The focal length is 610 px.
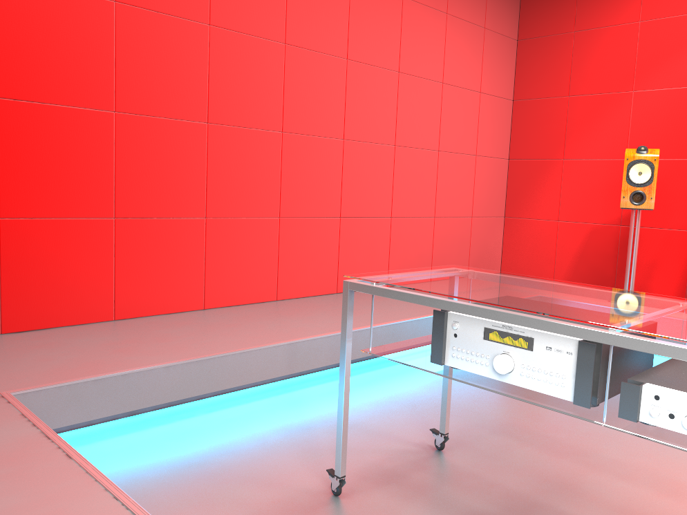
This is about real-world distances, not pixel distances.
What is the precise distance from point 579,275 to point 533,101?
150cm

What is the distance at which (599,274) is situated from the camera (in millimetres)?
4792

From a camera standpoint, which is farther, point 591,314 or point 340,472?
point 340,472

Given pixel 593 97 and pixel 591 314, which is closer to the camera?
pixel 591 314

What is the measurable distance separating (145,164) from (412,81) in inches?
83.1

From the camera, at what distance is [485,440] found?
7.75 ft

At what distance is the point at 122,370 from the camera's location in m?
2.21

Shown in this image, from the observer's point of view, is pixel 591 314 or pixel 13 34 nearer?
pixel 591 314

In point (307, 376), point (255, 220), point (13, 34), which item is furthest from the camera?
point (255, 220)

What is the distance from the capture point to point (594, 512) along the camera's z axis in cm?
186

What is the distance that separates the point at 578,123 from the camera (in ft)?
15.9

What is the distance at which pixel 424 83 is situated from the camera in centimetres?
442

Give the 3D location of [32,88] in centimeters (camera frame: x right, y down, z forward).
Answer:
(-133, -72, 262)

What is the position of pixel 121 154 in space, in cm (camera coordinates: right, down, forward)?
(-106, -49, 293)

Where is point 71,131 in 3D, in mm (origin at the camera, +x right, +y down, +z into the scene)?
(-1221, -565, 2753)

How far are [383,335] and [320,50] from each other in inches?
69.9

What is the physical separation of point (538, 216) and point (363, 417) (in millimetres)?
3182

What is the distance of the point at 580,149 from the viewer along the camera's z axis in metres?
4.85

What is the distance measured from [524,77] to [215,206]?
315 centimetres

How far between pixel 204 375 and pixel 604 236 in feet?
11.5

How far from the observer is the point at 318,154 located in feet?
12.4

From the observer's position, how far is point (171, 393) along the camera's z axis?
2.35 metres

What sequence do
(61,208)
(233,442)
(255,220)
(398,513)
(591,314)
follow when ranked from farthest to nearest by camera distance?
(255,220)
(61,208)
(233,442)
(398,513)
(591,314)
